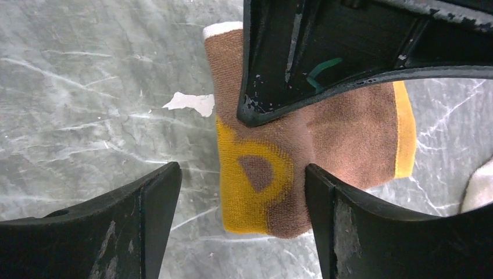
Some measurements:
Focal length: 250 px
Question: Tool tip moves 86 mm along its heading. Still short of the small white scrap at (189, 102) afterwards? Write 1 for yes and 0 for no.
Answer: 0

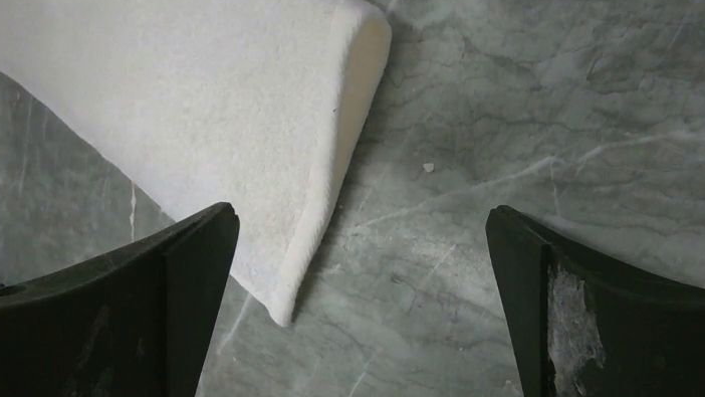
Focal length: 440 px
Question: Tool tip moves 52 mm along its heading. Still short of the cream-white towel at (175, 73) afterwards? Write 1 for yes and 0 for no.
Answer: 1

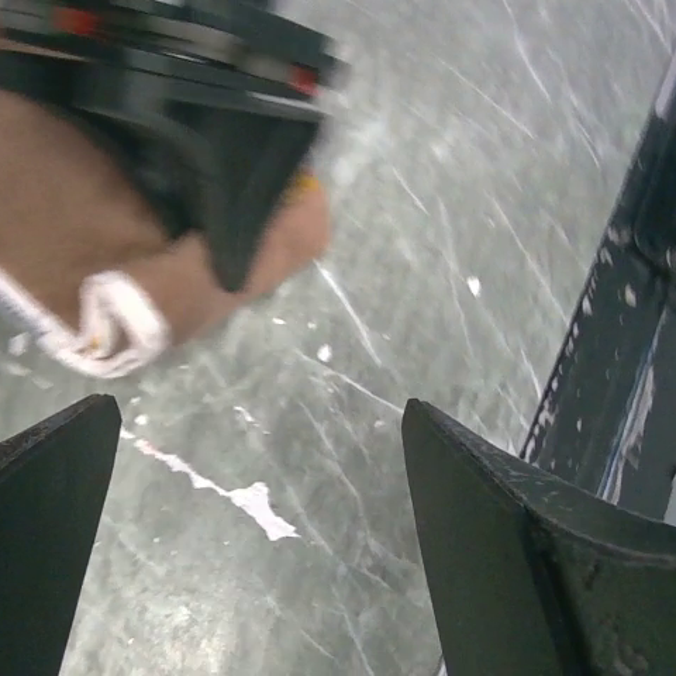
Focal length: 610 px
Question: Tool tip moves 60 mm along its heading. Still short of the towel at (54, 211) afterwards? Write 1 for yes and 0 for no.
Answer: 1

